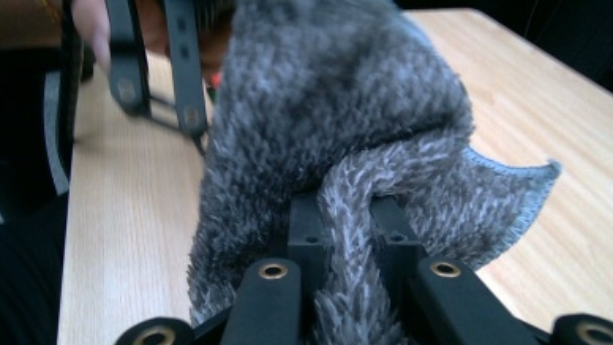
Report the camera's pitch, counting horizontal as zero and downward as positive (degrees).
45°.
